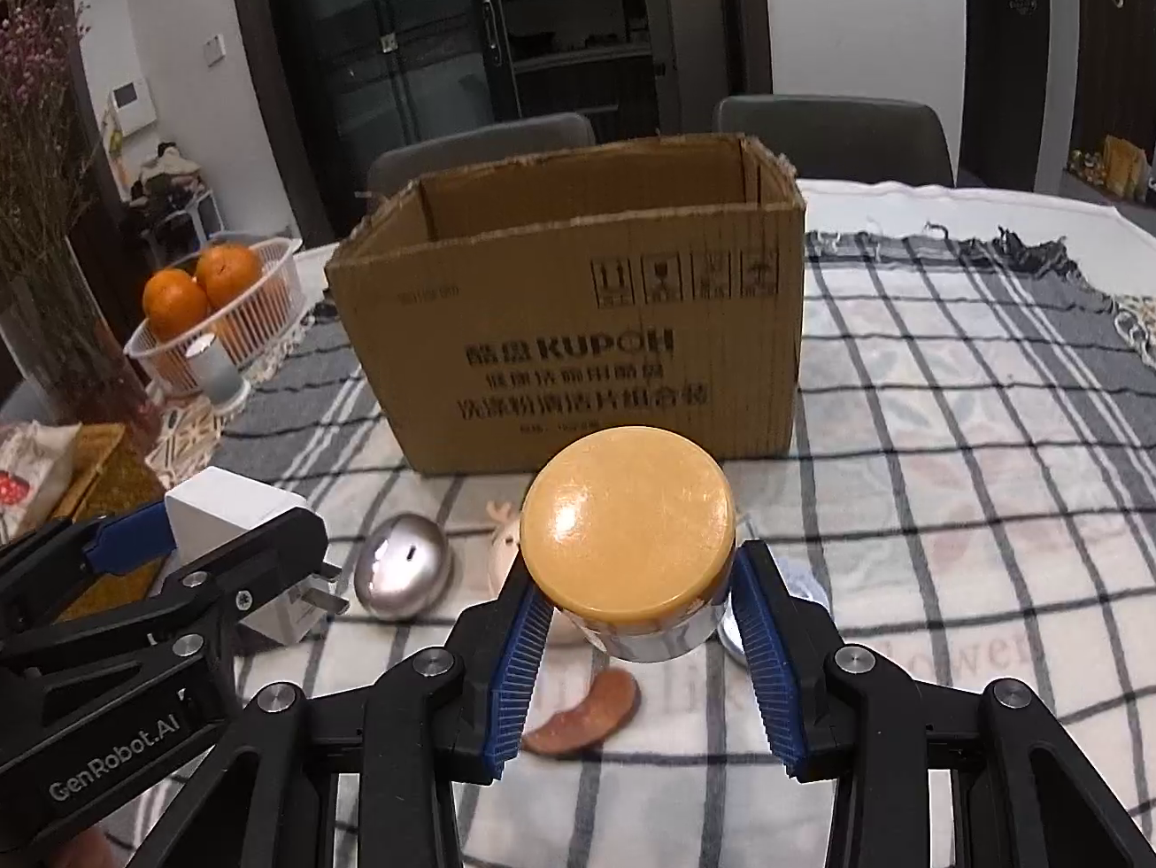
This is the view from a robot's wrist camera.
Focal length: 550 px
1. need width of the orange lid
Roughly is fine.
about 4 cm
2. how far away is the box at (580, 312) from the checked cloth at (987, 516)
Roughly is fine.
about 24 cm
